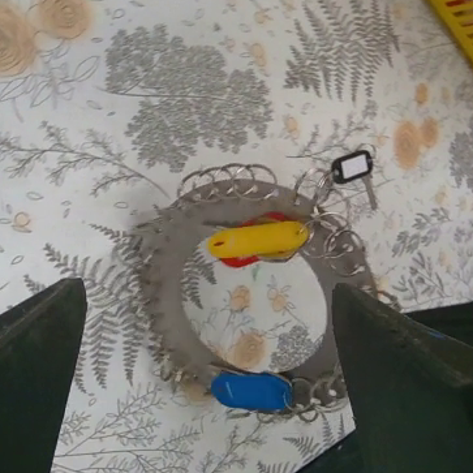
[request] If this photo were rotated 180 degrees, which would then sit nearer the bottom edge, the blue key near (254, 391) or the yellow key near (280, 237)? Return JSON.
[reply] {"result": "the yellow key"}
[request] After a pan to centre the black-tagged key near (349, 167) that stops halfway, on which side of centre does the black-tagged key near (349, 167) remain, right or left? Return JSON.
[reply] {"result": "right"}
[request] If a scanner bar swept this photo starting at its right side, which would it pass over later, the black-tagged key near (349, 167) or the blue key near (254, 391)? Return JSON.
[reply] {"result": "the blue key"}
